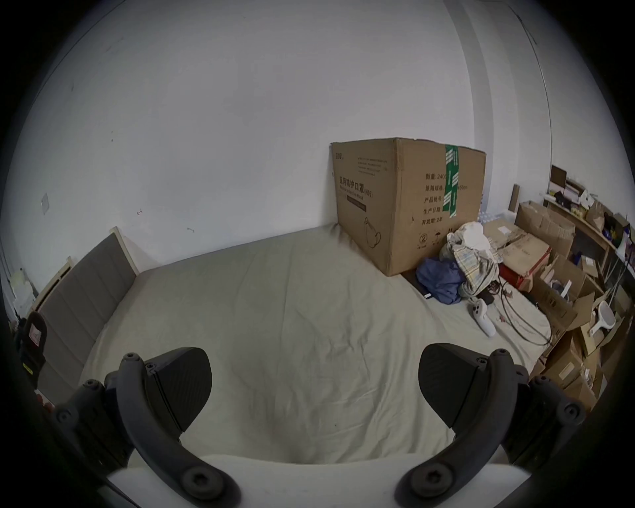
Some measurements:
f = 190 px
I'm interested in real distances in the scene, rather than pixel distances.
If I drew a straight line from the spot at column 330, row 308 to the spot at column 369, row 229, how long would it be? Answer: roughly 0.383 m
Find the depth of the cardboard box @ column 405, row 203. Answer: roughly 0.554 m
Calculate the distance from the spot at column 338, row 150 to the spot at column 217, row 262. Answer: roughly 0.883 m
